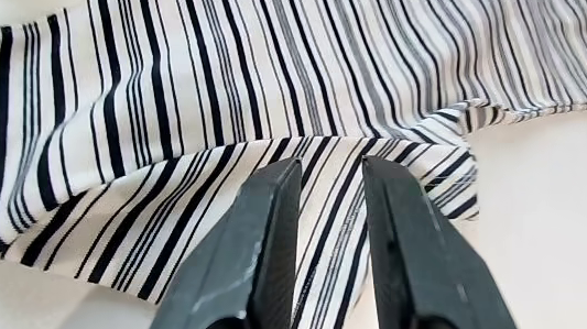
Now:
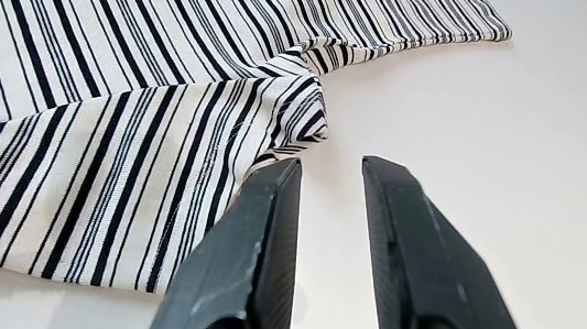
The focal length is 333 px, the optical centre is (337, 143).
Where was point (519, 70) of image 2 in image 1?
out of view
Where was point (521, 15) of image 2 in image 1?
out of view
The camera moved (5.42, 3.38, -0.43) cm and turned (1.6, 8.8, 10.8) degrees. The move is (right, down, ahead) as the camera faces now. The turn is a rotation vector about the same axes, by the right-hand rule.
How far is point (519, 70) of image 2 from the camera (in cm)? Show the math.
In image 1: out of view, so can't triangulate
Estimated depth ≈ 30.4 cm
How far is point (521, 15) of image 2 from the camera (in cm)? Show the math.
In image 1: out of view, so can't triangulate
Estimated depth ≈ 34.4 cm
